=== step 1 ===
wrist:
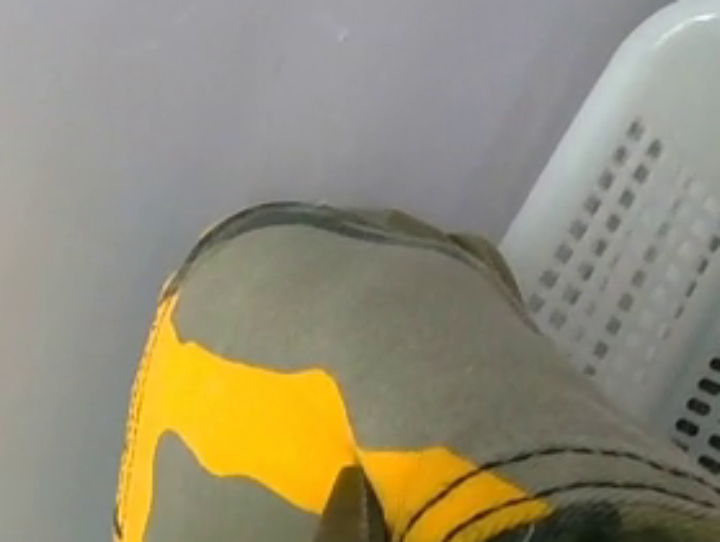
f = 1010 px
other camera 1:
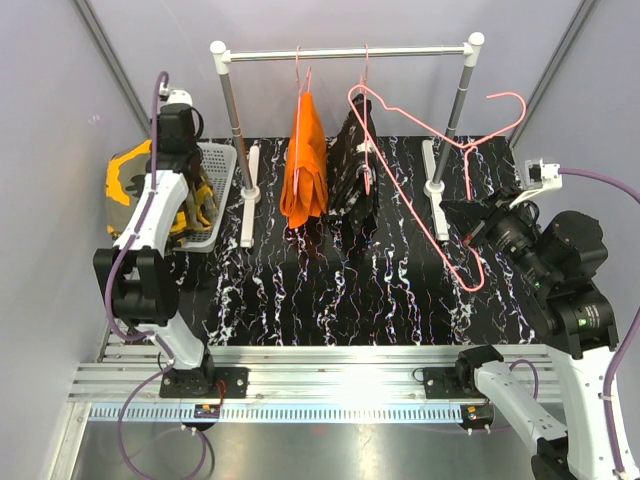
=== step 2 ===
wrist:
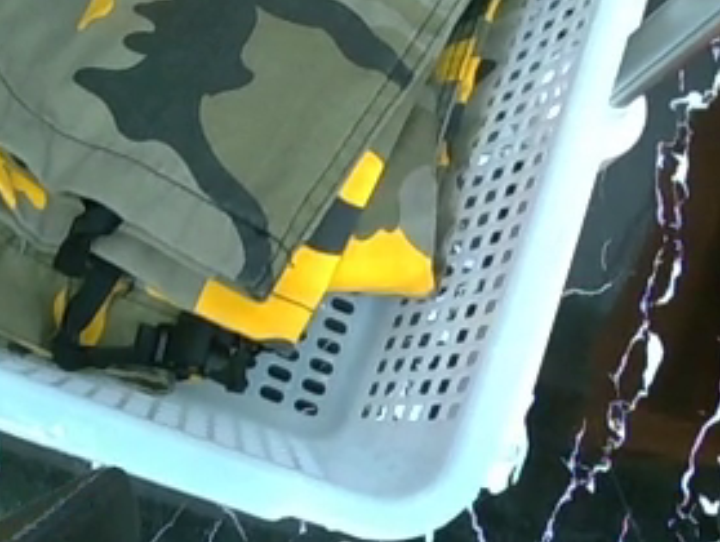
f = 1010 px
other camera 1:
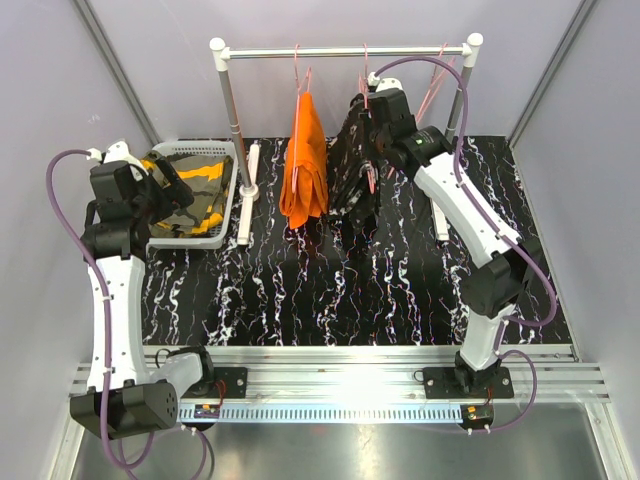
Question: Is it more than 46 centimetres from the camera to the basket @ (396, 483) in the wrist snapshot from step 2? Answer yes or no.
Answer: No

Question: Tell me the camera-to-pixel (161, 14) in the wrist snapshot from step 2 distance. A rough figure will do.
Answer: 41 centimetres

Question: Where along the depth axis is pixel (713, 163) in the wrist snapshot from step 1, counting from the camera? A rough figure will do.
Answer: 38 centimetres

